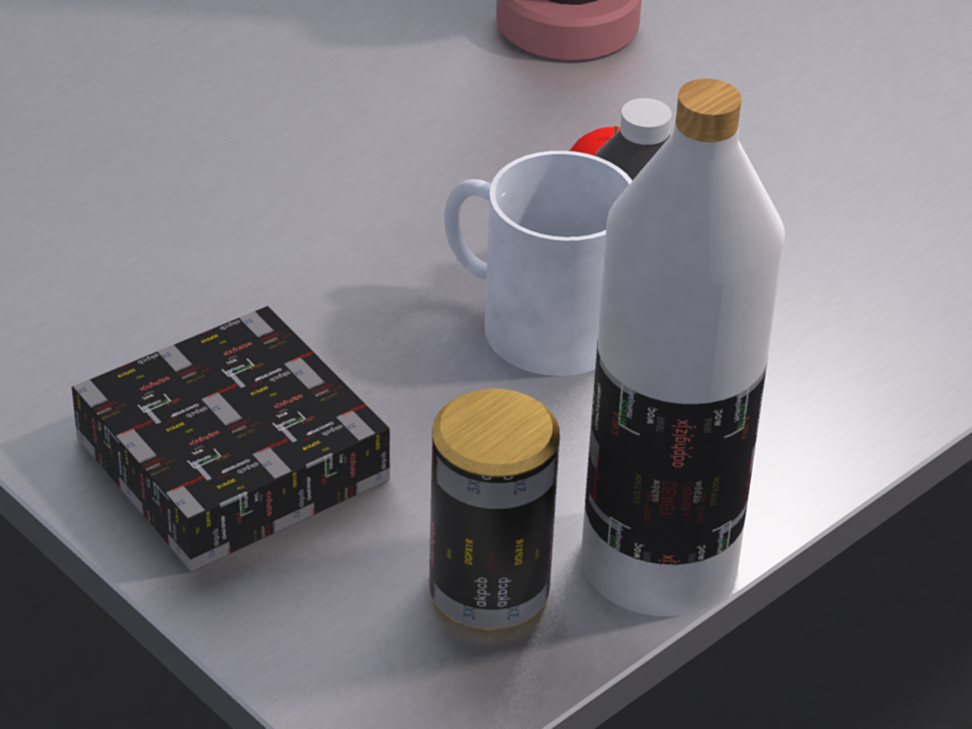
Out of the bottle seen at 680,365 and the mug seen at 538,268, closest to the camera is the bottle.
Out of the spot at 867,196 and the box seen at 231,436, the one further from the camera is the spot at 867,196.
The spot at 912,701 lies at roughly 8.3 ft from the camera.
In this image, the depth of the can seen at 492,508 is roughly 4.1 ft.
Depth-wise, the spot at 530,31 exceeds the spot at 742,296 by 1.8 ft.
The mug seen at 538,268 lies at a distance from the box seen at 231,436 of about 0.7 ft.
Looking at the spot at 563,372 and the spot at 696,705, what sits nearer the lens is the spot at 563,372.
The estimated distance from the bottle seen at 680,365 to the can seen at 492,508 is 0.4 ft.
